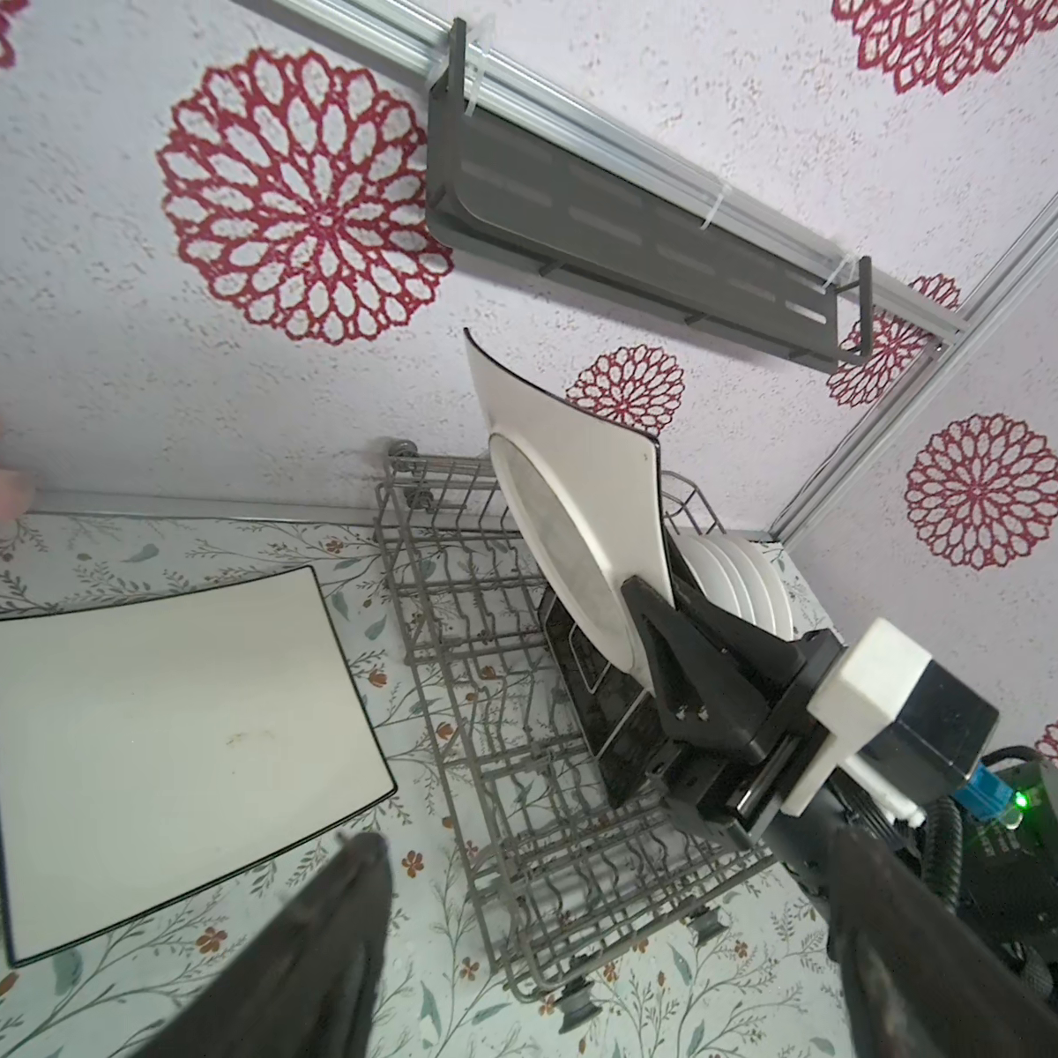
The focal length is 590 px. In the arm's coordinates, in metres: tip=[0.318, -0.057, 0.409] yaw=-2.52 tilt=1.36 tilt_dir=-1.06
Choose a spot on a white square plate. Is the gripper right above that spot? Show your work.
White square plate: pixel (581, 495)
Where the gripper would land: below the image
Gap right in the image ~ 0.023 m
Gap up in the image ~ 0.192 m
Image right, in the arm's axes = (cos(yaw), sin(yaw)) = (cos(-2.52), sin(-2.52)) = (-0.813, -0.582)
Image up, in the arm's axes = (-sin(yaw), cos(yaw)) = (0.582, -0.813)
Move = gap right * image right + gap up * image up = 0.023 * (-0.813, -0.582) + 0.192 * (0.582, -0.813) = (0.093, -0.169) m
Goal = tip + move = (0.318, -0.057) + (0.093, -0.169) = (0.411, -0.226) m
Length of the move = sqrt(0.093**2 + (-0.169)**2) = 0.193 m
Lined up (within 0.02 m)? 0.193 >= 0.02, so no
